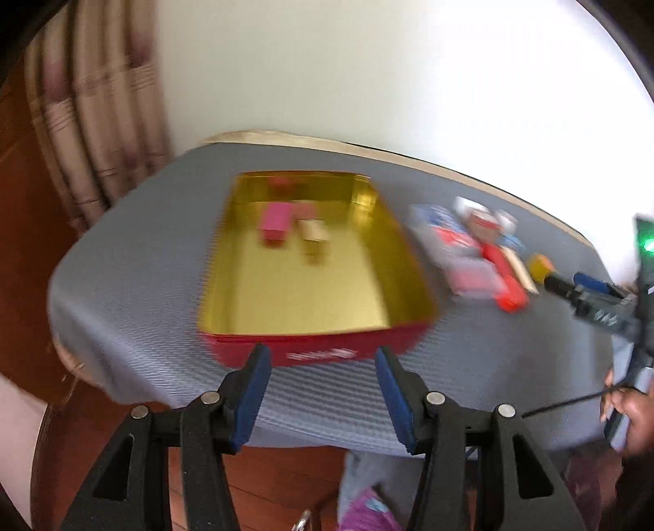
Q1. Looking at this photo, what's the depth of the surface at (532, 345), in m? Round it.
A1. 0.22 m

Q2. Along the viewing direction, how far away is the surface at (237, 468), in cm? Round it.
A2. 56 cm

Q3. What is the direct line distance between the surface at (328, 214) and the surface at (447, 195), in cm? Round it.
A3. 25 cm

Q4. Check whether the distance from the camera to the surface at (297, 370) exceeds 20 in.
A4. no

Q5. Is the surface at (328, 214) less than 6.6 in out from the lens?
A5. no

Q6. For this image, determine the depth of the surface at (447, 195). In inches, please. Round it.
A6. 16 in

